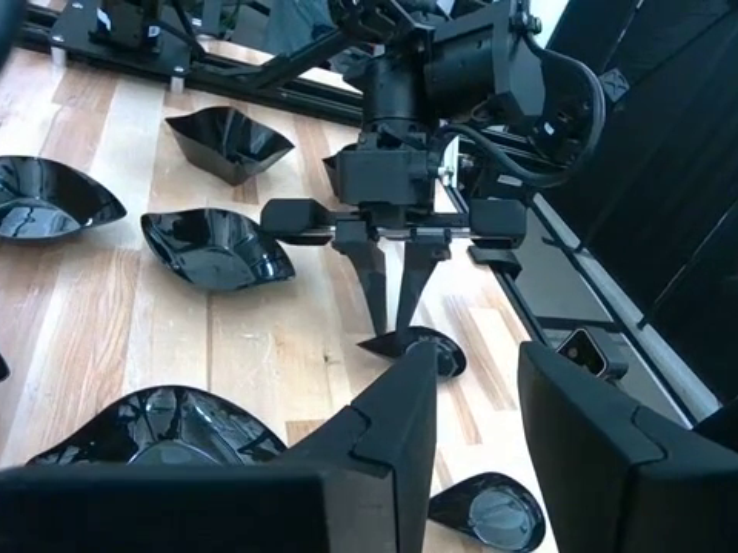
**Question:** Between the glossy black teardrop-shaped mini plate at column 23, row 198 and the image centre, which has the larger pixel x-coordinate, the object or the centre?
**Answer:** The centre

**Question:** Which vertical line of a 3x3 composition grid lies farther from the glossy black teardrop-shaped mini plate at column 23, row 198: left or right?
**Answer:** Right

